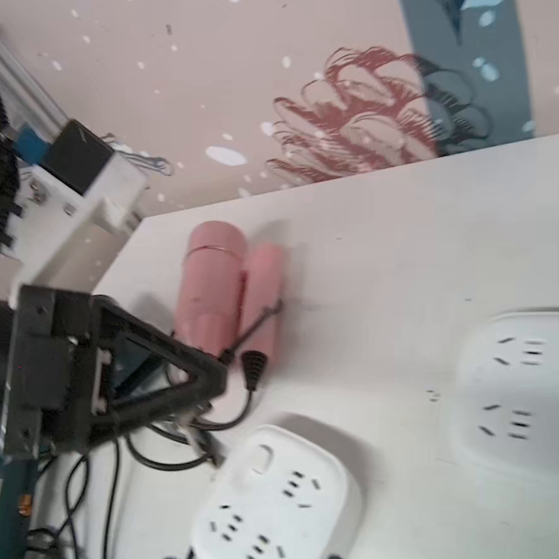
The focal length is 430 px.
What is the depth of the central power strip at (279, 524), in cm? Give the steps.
Actual span ≈ 9.3 cm
Opposite edges: (213, 489), (336, 554)
Span in pixels = √((336 - 213)² + (554 - 489)²) = 139 px
Depth = focal length × actual span / span in pixels = 430 × 9.3 / 139 = 28.8 cm
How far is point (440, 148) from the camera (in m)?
0.45
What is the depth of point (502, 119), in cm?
40.1
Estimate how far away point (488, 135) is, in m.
0.42
